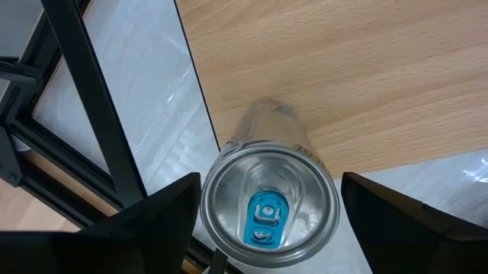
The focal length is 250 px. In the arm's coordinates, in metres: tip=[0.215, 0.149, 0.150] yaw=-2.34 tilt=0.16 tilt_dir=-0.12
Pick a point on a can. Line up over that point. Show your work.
Can: at (270, 205)
Going straight down, the gripper lands at: (269, 182)
Error right in the image ≈ 0.001 m
Error up in the image ≈ -0.005 m
Image right, in the arm's axes = (cos(yaw), sin(yaw)) = (cos(-2.34), sin(-2.34)) = (-0.696, -0.718)
Image up, in the arm's axes = (-sin(yaw), cos(yaw)) = (0.718, -0.696)
Move = error right * image right + error up * image up = 0.001 * (-0.696, -0.718) + (-0.005) * (0.718, -0.696) = (-0.004, 0.003) m
New position = tip + move = (0.215, 0.149) + (-0.004, 0.003) = (0.211, 0.152) m
Distance to move = sqrt((-0.004)^2 + 0.003^2) = 0.005 m
Lined up before moving (within 0.02 m)? 0.005 < 0.02, so yes
